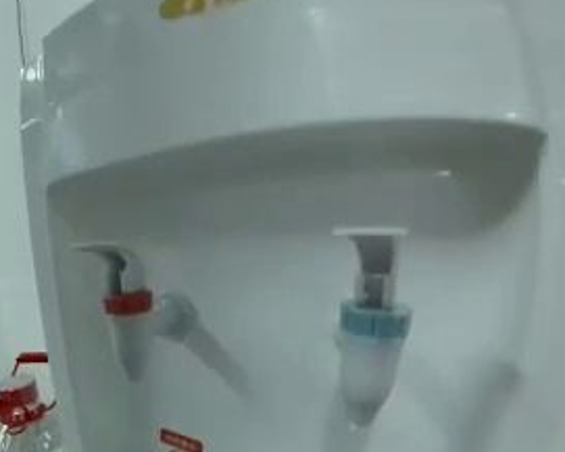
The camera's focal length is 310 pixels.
**Can the camera see the red tap right now?**
yes

**Locate the blue tap and estimate the distance from the camera (centimetres). Write 'None' for anything that's not in the picture.**
(372,328), 11 centimetres

**What's the camera's distance to the spot at pixel (247,230)? Measure in centimetres. No need to be exact.**
It's about 17 centimetres away.

